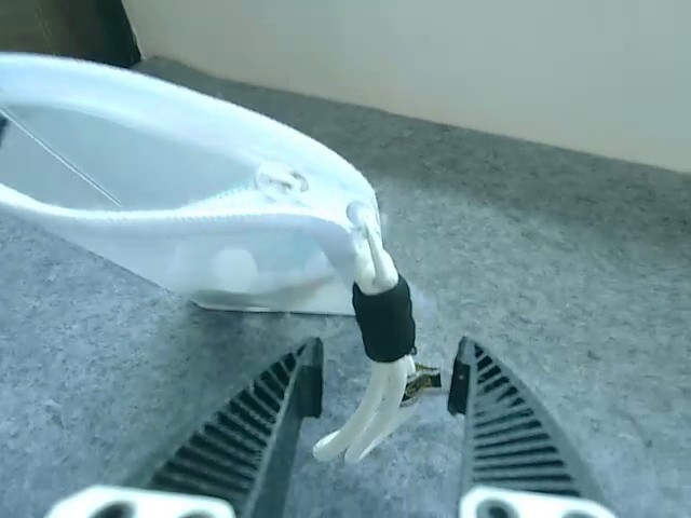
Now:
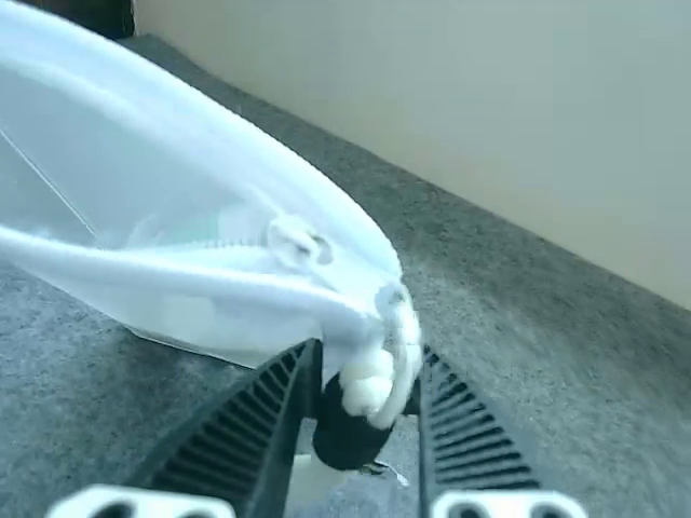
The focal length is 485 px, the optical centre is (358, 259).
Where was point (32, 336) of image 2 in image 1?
[120, 324]
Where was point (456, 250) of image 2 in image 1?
[474, 177]
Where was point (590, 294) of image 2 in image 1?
[613, 186]
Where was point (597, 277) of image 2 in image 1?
[619, 170]
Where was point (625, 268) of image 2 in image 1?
[646, 154]
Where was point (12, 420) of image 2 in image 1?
[119, 390]
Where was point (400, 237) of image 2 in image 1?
[419, 178]
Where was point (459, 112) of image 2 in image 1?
[450, 47]
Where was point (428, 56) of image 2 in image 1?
[408, 1]
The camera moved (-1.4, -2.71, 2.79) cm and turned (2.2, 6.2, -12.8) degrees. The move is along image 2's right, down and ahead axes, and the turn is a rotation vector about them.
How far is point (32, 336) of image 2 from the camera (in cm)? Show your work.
In image 1: (120, 324)
Lens distortion: small
With the camera's turn undone = (120, 324) rotated by (-2.2, -6.2, 12.8) degrees = (39, 283)
Shift in y = 283 - 336 = -53 px
Pixels from centre = 283 - 259 = 24 px
Depth = (focal length * move down - pixels from centre * move ahead) / shift = (485 * (-2.71) - 24 * 2.79) / (-53) = (-1314.35 - 66.96) / (-53) = -1381.31 / (-53) = 26.1 cm
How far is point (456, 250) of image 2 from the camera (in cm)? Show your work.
In image 1: (474, 177)
Lens distortion: small
With the camera's turn undone = (474, 177) rotated by (-2.2, -6.2, 12.8) degrees = (432, 219)
Shift in y = 219 - 250 = -31 px
Pixels from centre = 219 - 259 = -40 px
Depth = (focal length * move down - pixels from centre * move ahead) / shift = (485 * (-2.71) - (-40) * 2.79) / (-31) = (-1314.35 - (-111.6)) / (-31) = -1202.75 / (-31) = 38.8 cm
